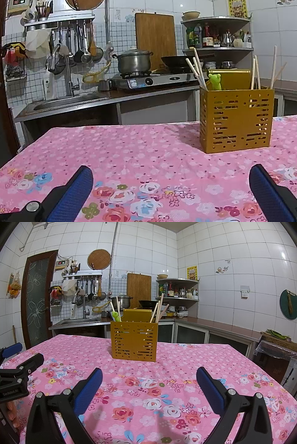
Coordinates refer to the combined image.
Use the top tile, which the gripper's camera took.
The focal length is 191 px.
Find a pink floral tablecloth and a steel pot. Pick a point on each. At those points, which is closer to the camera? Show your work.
Pink floral tablecloth: at (158, 161), depth ~ 35.4 cm
Steel pot: at (135, 61), depth ~ 128.2 cm
Comparison: 35.4 < 128.2
Closer: pink floral tablecloth
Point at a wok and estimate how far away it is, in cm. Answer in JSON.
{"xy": [176, 60], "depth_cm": 150.0}
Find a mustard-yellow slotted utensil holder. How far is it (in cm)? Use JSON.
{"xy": [236, 119], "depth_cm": 36.4}
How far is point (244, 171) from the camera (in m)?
0.299
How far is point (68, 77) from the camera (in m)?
1.272
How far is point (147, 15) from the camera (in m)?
1.633
